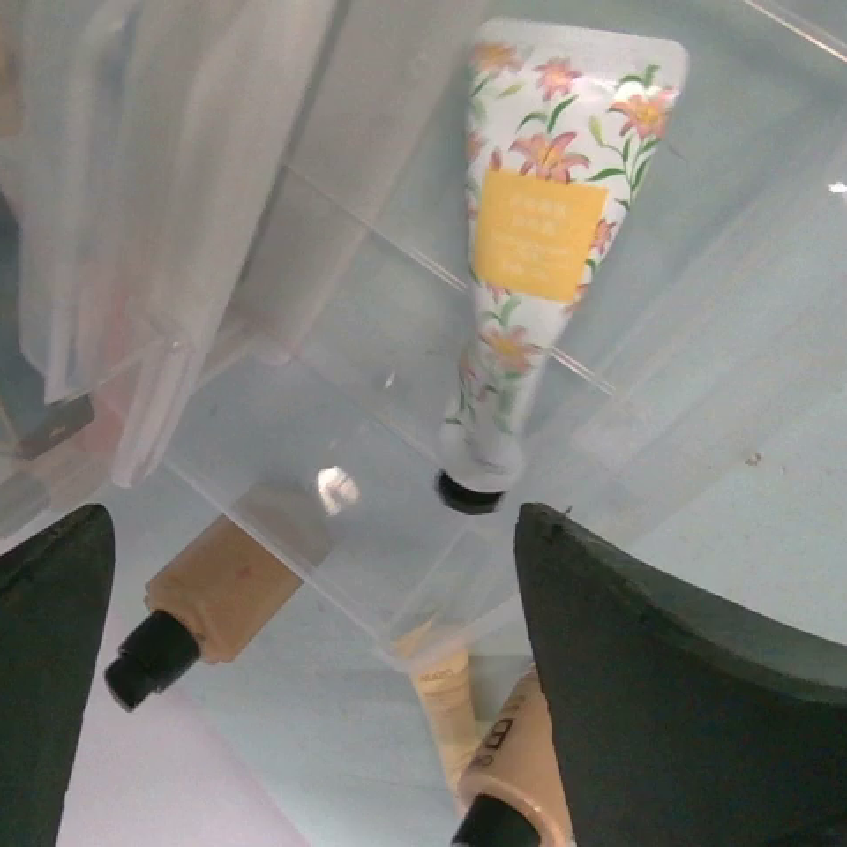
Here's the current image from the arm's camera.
Prompt: Which way would a fan aimed from the white floral tube at [576, 87] at the black cap at [161, 648] push the air, right or left as seen by the camera?
Response: left

Prompt: If I drag the black cap at [161, 648] straight toward the beige tube at [509, 784], which way does it move in the image, left or right?
Response: right

Prompt: A person stands in front of the camera, facing it. Which of their hands, left or right, is nearer to the white floral tube at [576, 87]?
Response: left

Prompt: Does the beige tube at [509, 784] miss out on being the less distant of it and the white floral tube at [576, 87] from the lens?
Response: yes

Prompt: Rotate this image 180 degrees: would the black cap at [161, 648] then appear higher than the white floral tube at [576, 87]?
Response: yes

Prompt: For a time-of-flight sensor at the lens, would the black cap at [161, 648] or the white floral tube at [576, 87] return its echo later? Answer the black cap at [161, 648] or the white floral tube at [576, 87].
Response: the black cap

